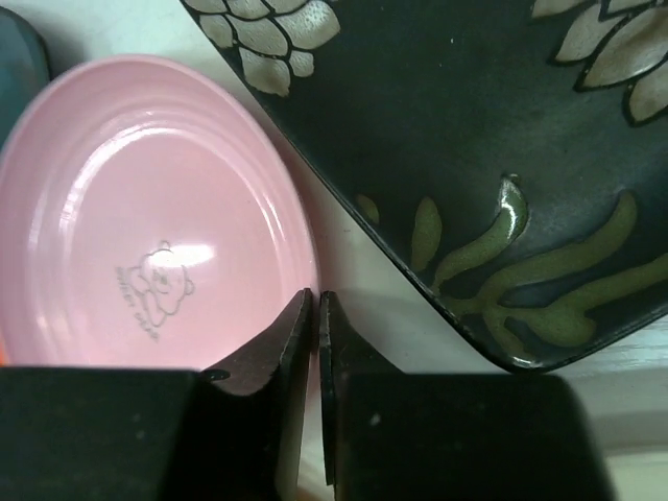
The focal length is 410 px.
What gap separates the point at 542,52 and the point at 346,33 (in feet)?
0.20

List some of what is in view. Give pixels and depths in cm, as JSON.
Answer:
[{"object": "pink plate", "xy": [136, 209], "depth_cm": 20.0}]

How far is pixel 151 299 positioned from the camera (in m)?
0.20

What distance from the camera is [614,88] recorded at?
0.339 feet

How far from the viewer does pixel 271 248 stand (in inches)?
6.65

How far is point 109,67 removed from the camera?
17.8 cm

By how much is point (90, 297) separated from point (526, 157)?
0.22 m

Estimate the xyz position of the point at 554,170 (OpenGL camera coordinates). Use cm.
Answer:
(6.0, 2.3, -11.0)

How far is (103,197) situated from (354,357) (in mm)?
180

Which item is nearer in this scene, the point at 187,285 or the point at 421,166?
the point at 421,166

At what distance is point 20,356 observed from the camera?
0.21 meters

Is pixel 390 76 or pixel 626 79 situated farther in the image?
pixel 390 76

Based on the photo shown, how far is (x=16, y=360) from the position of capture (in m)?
0.21

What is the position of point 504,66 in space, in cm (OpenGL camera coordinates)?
(4.9, 5.5, -11.6)

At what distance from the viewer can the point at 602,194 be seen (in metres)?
0.10

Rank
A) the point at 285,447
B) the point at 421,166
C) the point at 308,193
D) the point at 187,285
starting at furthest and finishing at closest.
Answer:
the point at 187,285
the point at 308,193
the point at 421,166
the point at 285,447

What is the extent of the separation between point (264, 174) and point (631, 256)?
0.411 ft

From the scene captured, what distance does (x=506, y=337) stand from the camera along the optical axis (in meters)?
0.11
